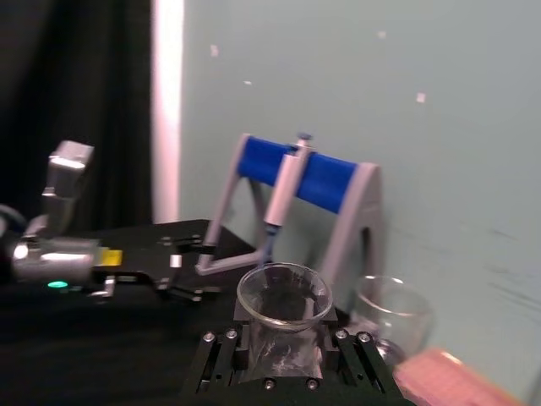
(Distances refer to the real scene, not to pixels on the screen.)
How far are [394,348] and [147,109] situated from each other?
37.42 inches

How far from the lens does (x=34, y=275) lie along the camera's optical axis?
365 mm

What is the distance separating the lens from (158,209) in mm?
1152

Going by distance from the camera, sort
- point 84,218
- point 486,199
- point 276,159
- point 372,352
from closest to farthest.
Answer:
point 372,352
point 486,199
point 276,159
point 84,218

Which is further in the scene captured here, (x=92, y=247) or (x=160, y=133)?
(x=160, y=133)

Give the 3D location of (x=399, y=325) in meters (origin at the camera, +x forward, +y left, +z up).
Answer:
(0.392, -0.155, -0.145)

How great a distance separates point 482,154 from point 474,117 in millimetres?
45

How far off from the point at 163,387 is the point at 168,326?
0.365 ft

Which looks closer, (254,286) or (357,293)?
(254,286)

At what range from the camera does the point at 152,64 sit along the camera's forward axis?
1.01m

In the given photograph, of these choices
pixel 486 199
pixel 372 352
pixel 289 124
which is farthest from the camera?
pixel 289 124

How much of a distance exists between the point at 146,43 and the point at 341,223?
88.1 cm

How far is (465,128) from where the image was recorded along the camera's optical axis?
39.6cm

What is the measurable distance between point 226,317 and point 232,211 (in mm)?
382

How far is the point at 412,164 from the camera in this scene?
0.46 m

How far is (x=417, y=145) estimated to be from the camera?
0.45 meters

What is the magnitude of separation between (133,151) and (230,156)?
0.38 m

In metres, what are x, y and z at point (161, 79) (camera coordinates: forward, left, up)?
(1.030, 0.331, 0.386)

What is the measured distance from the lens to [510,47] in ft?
1.16

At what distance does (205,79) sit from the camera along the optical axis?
92.7cm

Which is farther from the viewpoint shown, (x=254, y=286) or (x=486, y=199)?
(x=486, y=199)

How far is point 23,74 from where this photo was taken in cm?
85.0

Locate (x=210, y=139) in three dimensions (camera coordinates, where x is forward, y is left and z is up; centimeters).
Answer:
(94.2, 16.5, 17.9)
